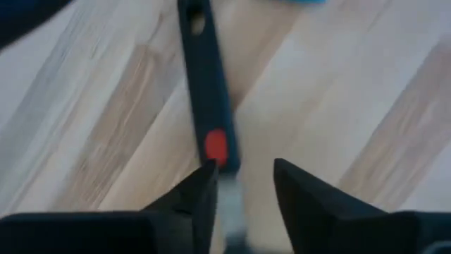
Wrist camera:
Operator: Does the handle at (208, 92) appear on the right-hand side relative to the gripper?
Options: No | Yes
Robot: No
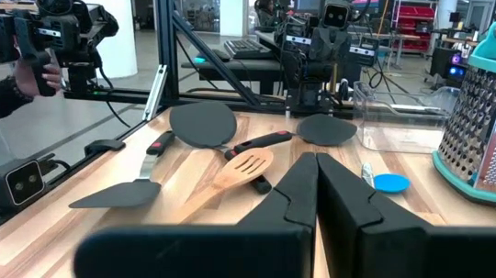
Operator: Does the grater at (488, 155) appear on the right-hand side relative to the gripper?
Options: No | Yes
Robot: Yes
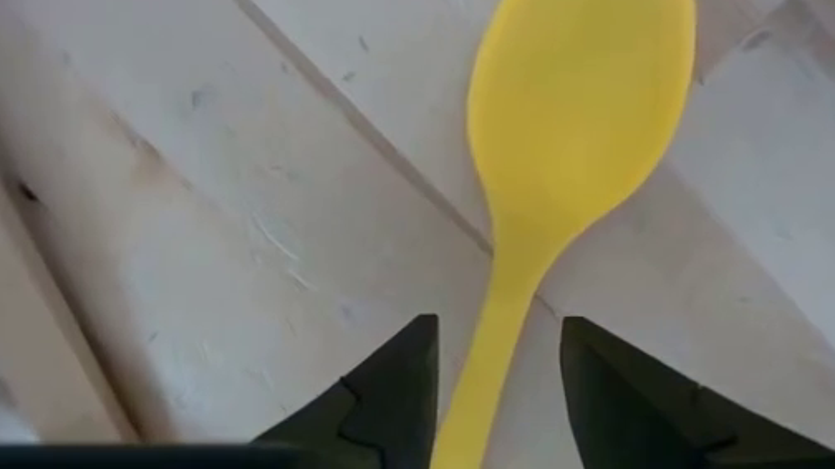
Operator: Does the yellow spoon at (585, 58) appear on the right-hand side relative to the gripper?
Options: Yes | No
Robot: Yes
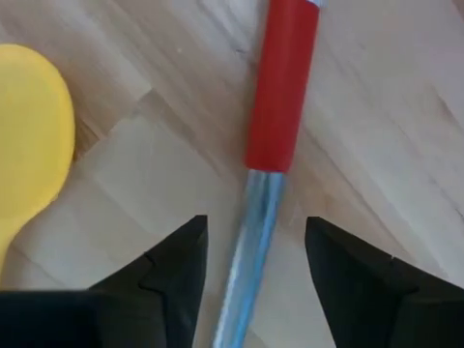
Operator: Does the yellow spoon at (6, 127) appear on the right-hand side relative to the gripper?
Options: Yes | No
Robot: No
